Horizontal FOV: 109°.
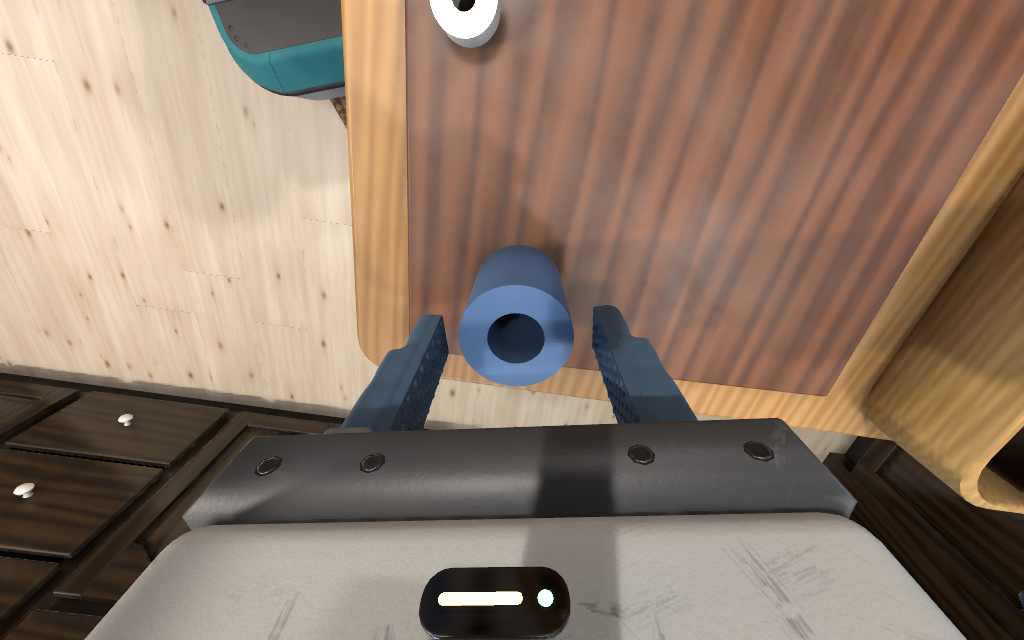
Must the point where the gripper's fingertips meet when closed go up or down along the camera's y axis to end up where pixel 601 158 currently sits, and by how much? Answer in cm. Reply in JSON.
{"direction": "up", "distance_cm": 8.2}

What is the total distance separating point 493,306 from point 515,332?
40 mm

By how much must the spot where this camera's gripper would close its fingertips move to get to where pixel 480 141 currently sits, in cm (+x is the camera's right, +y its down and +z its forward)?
(-1.8, -8.9, 1.2)

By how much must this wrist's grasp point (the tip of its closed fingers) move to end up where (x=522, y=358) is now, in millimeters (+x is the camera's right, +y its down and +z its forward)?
(2, 12, -2)

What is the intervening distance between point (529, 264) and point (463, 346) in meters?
0.048

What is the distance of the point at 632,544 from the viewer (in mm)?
52

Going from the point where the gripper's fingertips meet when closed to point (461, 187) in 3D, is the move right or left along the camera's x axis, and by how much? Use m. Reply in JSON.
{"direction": "left", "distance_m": 0.028}

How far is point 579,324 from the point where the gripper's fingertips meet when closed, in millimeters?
64

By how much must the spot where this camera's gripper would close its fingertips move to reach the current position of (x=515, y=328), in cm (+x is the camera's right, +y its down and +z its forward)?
(-0.1, 0.0, 2.4)

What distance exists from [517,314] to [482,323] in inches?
2.15

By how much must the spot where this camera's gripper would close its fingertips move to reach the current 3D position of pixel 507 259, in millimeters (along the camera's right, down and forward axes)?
(-5, -33, 11)

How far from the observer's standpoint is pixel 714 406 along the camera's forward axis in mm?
251

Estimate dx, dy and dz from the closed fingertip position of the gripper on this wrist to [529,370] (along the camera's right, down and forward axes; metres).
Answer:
(0.005, 0.017, -0.004)

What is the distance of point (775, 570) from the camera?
0.158 ft

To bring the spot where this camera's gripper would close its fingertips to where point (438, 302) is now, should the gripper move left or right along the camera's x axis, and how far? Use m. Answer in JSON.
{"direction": "left", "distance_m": 0.045}

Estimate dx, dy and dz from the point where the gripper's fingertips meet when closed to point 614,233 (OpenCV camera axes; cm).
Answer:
(5.1, -4.9, 2.8)

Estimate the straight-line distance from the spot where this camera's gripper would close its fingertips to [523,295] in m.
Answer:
0.024

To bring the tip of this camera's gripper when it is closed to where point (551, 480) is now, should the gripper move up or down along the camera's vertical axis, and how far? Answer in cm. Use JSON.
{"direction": "down", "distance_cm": 2.3}

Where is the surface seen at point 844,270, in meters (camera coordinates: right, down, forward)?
(0.177, -0.026, 0.197)

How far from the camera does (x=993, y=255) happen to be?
186 mm
